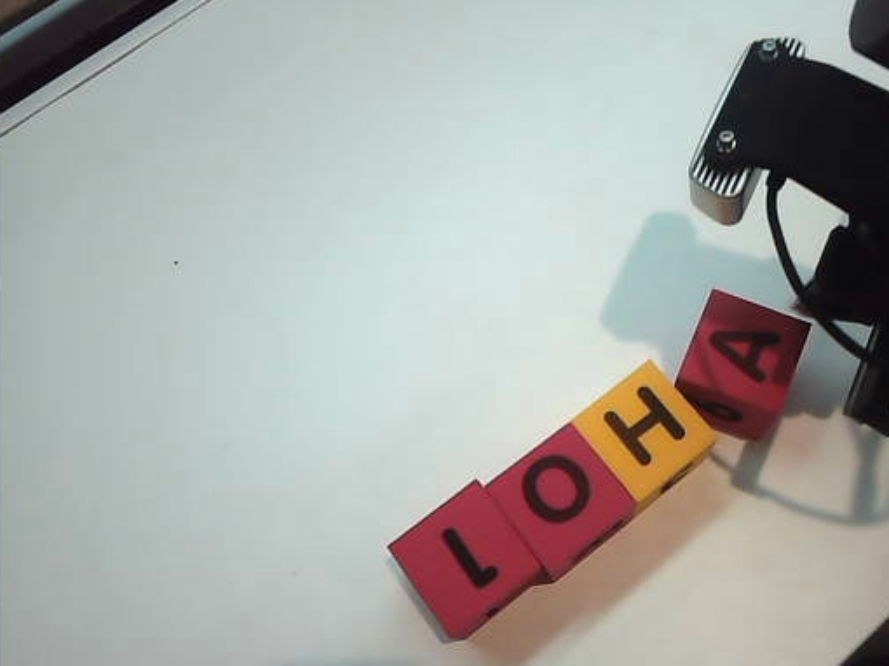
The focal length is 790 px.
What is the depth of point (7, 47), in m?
0.536
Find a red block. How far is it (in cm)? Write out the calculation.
Pixel: (746, 347)
Opposite edges: (688, 349), (788, 385)
Span in pixels = √((788 - 688)² + (385 - 349)²) = 106 px
Physical span ≈ 5.0 cm
Depth = focal length · physical span / span in pixels = 790 · 5.0 / 106 = 37.3 cm
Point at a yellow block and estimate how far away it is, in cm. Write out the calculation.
Pixel: (642, 426)
Opposite edges: (612, 389), (680, 476)
Span in pixels = √((680 - 612)² + (476 - 389)²) = 110 px
Physical span ≈ 5.3 cm
Depth = focal length · physical span / span in pixels = 790 · 5.3 / 110 = 38.1 cm
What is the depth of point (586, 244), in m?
0.467
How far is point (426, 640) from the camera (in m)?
0.399
